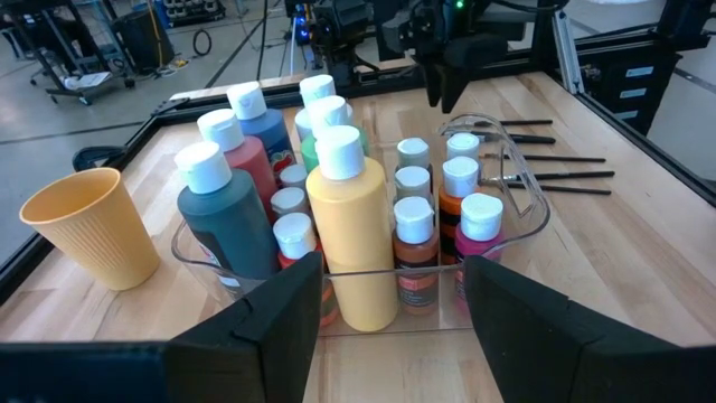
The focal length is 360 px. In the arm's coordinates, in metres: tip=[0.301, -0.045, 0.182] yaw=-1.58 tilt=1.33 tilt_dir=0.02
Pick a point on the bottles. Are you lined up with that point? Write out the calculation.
Bottles: pixel (349, 230)
Going straight down, the gripper lands: below the image
Gap right in the image ≈ -0.024 m
Gap up in the image ≈ 0.093 m
Image right, in the arm's axes = (cos(yaw), sin(yaw)) = (cos(-1.58), sin(-1.58)) = (-0.009, -1.000)
Image up, in the arm's axes = (-sin(yaw), cos(yaw)) = (1.000, -0.009)
Move = gap right × image right + gap up × image up = -0.024 × (-0.009, -1.000) + 0.093 × (1.000, -0.009) = (0.093, 0.023) m
New position = tip + move = (0.301, -0.045) + (0.093, 0.023) = (0.394, -0.022) m
Length of the move = √(0.093² + 0.023²) = 0.096 m
Lined up (within 0.02 m)? 0.096 ≥ 0.02, so no
